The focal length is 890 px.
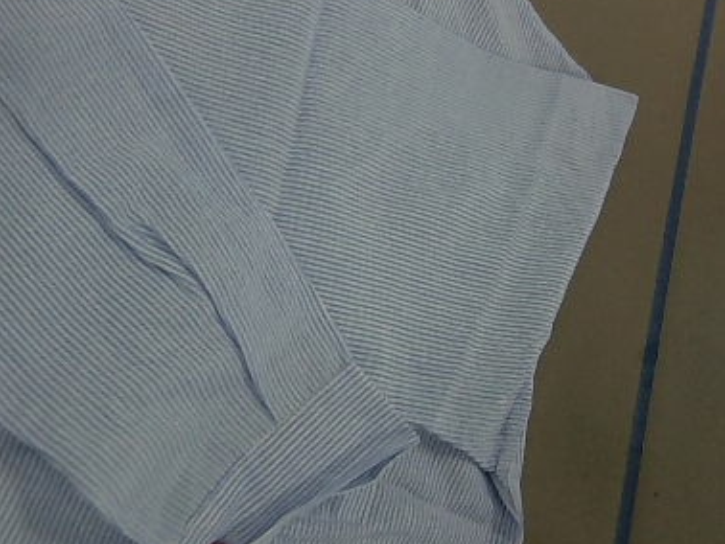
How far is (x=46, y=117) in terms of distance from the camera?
319mm

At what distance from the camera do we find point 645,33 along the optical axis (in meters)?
0.543

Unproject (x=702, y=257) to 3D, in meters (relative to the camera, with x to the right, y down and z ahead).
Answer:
(0.200, -0.009, 0.550)

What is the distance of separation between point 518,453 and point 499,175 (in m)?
0.134

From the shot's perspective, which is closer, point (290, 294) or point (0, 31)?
point (0, 31)

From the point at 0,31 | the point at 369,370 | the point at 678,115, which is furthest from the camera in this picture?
the point at 678,115

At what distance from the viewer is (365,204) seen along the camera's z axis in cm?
39.9

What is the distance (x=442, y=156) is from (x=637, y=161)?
0.153 meters

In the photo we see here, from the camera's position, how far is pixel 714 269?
1.821 ft

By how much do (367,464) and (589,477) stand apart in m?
0.144

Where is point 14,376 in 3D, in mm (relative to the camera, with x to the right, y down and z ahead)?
(-120, 36, 300)

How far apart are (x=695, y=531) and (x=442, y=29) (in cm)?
30.7

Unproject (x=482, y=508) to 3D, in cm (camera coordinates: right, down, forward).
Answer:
(5.4, 10.9, 42.1)

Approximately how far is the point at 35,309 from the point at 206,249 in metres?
0.072

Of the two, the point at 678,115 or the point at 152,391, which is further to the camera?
the point at 678,115

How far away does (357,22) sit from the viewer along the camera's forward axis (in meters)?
0.410

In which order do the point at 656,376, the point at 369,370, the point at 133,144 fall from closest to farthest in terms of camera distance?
the point at 133,144, the point at 369,370, the point at 656,376

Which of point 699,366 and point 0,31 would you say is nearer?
point 0,31

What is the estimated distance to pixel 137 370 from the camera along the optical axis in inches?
12.82

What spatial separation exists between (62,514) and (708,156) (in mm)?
436

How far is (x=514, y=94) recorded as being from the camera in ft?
1.518

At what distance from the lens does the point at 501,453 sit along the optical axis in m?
0.426

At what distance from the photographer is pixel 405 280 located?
16.00 inches
